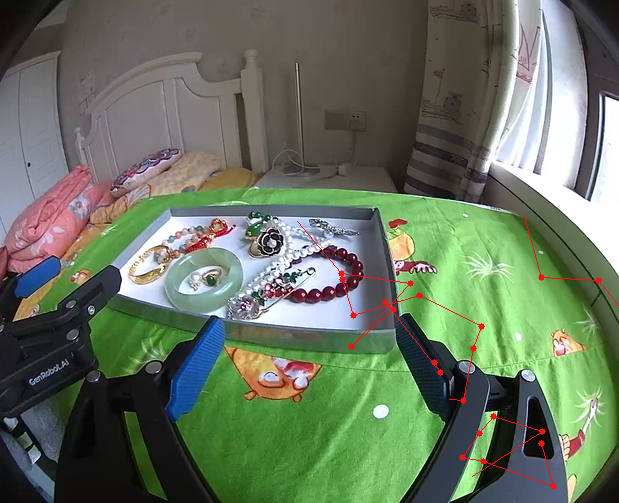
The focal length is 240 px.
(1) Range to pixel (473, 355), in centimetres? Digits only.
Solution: 14.2
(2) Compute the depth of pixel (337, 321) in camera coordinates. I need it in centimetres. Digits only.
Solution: 18.1
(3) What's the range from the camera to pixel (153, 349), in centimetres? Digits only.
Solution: 15.7
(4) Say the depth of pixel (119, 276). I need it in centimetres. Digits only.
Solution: 11.6
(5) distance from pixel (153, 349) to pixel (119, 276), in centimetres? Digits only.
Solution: 7.8
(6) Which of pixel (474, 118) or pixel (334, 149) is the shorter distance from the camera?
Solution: pixel (474, 118)
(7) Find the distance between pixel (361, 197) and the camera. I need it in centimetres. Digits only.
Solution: 36.5
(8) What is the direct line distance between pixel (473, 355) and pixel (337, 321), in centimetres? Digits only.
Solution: 11.5
